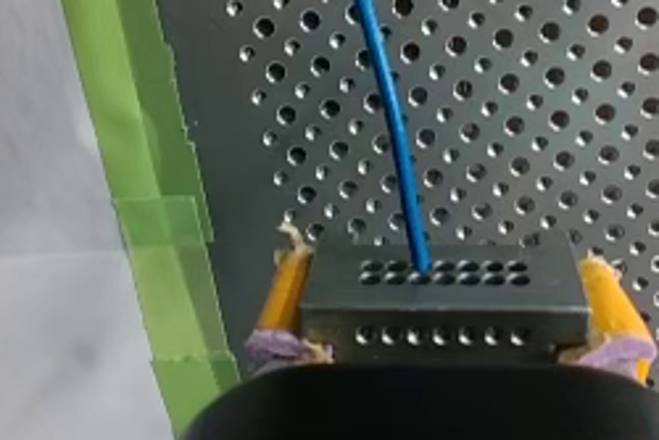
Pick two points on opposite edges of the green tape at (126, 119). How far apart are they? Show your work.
Real size: about 3.9 cm
Endpoints: (97, 127), (181, 106)
Apparent size = sqrt((181 - 97)^2 + (127 - 106)^2) = 87 px
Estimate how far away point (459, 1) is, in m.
0.318
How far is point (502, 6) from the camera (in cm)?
31.9
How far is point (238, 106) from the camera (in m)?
0.339
